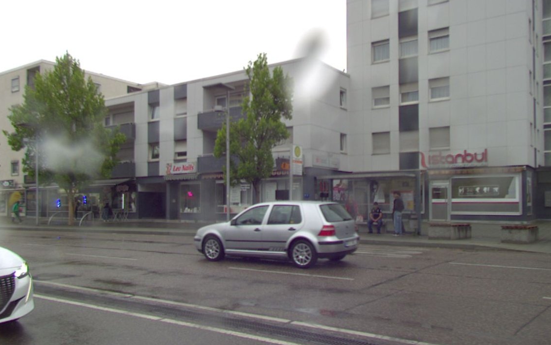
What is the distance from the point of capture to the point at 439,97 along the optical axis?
28.6 metres

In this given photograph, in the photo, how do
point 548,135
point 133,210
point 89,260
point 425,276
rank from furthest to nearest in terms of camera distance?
point 133,210 > point 548,135 > point 89,260 > point 425,276

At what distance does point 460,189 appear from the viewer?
27549 mm

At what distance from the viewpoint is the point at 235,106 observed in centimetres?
2979

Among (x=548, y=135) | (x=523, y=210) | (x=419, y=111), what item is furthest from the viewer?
(x=548, y=135)

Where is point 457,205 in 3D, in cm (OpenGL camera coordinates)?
(1011, -177, -2759)

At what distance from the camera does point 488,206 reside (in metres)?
26.7

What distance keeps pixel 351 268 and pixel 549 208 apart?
2346cm

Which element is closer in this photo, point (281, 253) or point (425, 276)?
point (425, 276)

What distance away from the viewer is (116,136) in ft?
107

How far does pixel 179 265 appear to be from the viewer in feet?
35.2

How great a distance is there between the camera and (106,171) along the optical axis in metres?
31.0

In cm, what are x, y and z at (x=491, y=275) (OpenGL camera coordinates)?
(383, -177, -878)

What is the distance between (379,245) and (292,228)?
1.85m

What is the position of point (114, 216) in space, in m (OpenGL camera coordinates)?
(-11.97, -3.22, -35.80)

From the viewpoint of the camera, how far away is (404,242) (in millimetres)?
14782

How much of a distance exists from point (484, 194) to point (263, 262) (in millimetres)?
24418

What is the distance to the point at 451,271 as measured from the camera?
9.56 metres

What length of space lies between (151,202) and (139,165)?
10.1ft

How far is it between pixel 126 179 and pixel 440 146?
21.4m

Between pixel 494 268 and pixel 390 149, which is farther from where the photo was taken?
pixel 390 149

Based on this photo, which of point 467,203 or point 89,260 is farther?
point 467,203

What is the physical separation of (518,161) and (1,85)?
4819cm
